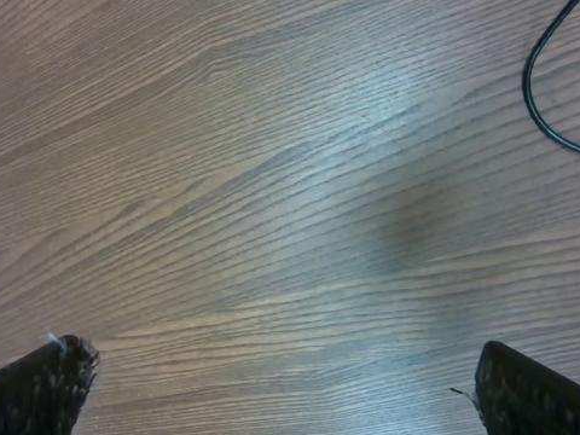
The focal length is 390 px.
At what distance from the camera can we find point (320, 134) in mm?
318

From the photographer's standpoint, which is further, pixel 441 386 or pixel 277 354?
pixel 277 354

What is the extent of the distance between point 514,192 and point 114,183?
344 millimetres

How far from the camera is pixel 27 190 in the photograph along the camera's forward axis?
401 millimetres

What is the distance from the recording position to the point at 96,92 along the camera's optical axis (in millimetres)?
364

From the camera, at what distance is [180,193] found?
0.357m

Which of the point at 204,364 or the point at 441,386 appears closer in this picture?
the point at 441,386

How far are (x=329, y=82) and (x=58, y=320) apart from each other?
36.7cm

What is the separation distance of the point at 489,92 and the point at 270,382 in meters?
0.304

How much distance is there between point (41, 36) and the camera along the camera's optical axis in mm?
371

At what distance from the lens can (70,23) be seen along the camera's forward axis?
0.361m

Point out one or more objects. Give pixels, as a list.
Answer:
- thin black cord (528, 85)

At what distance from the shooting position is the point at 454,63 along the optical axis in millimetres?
287

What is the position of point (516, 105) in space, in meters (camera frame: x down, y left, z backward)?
(-0.081, -0.163, -0.281)

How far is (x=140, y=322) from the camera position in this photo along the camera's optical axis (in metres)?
0.388

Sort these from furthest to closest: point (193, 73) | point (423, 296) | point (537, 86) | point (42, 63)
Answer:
point (42, 63) > point (193, 73) > point (423, 296) > point (537, 86)

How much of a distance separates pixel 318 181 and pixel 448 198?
0.336 ft

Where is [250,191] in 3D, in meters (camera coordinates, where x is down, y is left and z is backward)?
(-0.023, 0.034, -0.340)
